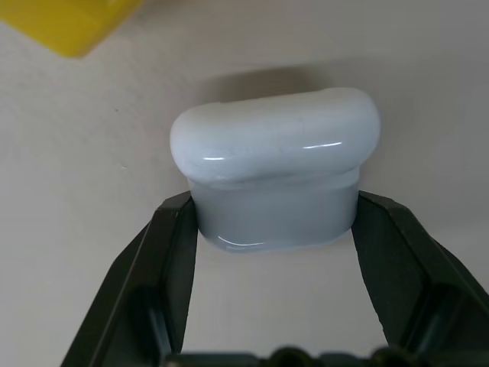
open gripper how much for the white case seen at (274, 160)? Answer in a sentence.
From the image, the width of the white case seen at (274, 160) is estimated at 0.047 m.
